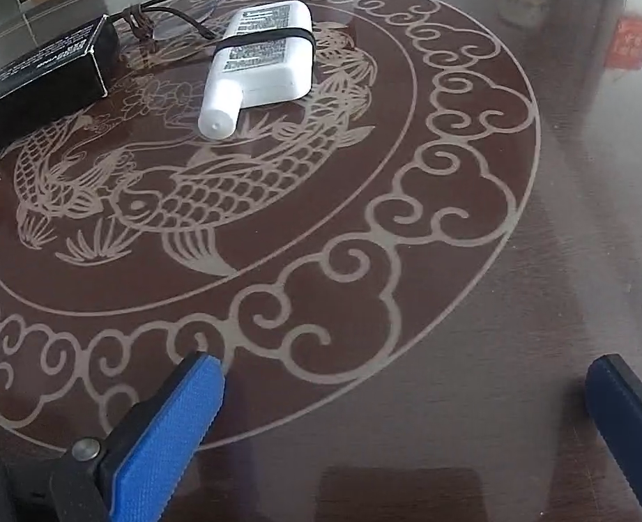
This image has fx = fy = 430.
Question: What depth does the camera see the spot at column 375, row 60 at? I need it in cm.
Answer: 19.9 cm

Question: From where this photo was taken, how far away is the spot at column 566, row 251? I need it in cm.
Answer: 12.6 cm

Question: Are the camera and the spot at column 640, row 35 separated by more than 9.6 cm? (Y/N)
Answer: Y

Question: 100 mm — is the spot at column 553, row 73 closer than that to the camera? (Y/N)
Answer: N

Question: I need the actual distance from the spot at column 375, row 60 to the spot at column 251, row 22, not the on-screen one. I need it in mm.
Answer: 73 mm

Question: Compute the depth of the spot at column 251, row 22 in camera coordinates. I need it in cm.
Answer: 20.6 cm

